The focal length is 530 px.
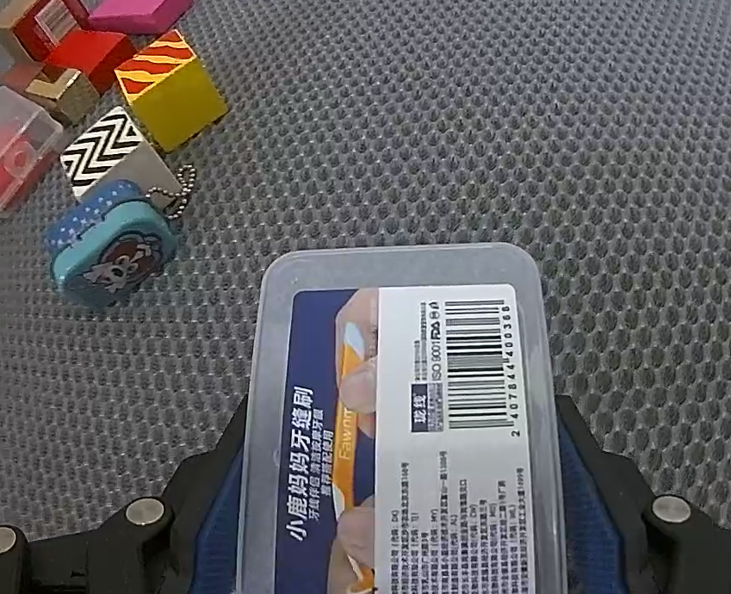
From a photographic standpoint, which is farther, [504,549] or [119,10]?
[119,10]

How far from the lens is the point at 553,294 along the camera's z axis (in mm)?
154

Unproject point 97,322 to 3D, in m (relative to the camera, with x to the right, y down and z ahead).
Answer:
(-0.106, 0.011, 0.190)

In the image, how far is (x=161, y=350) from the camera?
7.04 inches

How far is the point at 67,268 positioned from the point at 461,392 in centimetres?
15.2

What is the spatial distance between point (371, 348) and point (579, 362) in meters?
0.071

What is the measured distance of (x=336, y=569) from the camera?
88mm

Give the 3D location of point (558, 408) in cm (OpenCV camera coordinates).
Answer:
(4.0, 2.3, 10.3)

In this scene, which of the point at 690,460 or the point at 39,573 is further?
the point at 690,460

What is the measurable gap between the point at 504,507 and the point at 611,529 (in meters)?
0.022

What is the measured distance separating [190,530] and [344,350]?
0.048 metres

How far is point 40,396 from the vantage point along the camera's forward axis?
7.22 inches

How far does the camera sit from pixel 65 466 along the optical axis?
167mm

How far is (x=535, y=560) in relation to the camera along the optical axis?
0.276 feet

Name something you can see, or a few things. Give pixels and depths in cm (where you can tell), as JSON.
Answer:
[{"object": "clear plastic floss box", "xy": [405, 461]}, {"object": "blue keychain tin", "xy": [113, 250], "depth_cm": 17.9}, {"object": "clear case", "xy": [5, 147]}, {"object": "yellow striped cube", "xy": [173, 87]}]

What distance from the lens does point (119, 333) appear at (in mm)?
188

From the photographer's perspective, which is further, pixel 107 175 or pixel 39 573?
pixel 107 175

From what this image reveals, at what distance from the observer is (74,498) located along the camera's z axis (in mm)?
162
